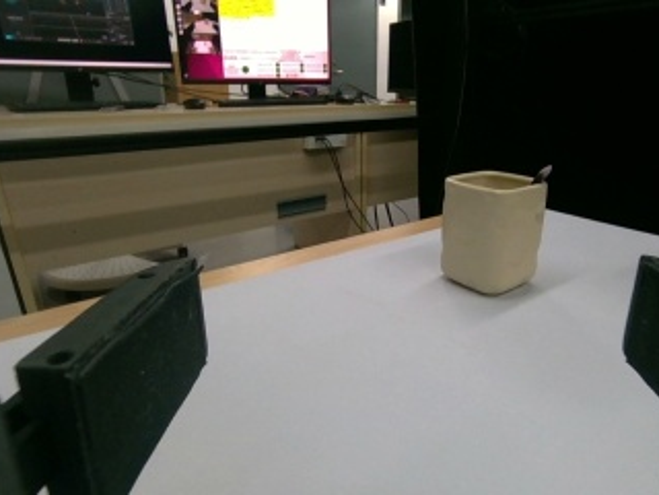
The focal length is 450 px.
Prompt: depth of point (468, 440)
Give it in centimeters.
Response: Approx. 25.9 centimeters.

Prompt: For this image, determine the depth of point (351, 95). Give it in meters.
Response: Approx. 1.899 meters.

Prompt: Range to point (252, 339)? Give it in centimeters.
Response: Approx. 37.9 centimeters.

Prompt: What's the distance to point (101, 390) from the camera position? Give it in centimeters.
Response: Approx. 6.3 centimeters.

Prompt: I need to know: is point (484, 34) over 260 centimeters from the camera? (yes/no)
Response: No.

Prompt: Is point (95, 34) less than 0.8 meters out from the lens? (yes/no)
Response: No.

